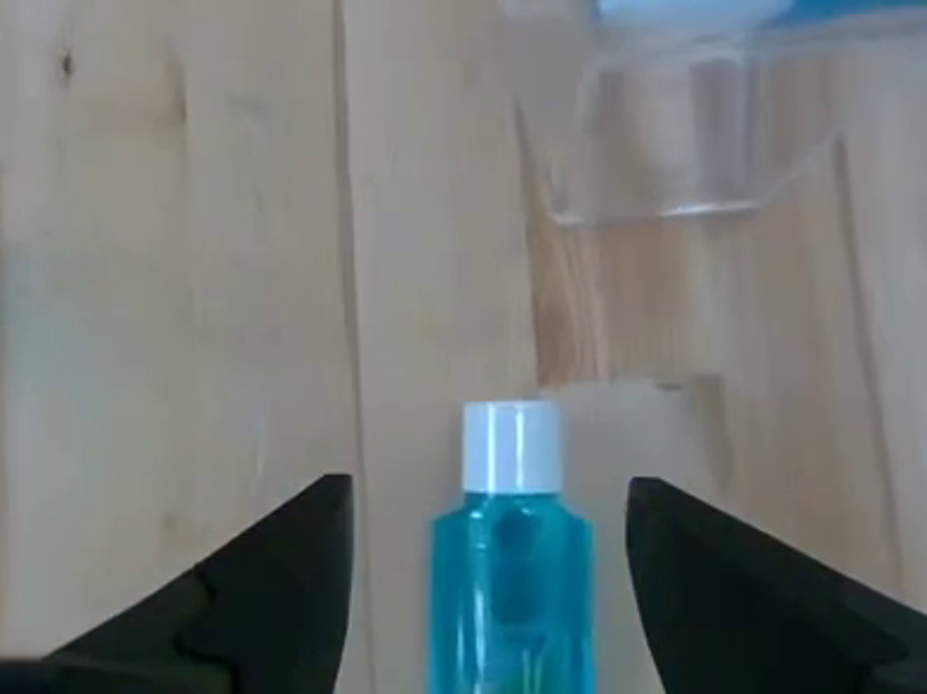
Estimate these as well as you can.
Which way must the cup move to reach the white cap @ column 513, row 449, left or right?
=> Left
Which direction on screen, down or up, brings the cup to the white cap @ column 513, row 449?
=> Down
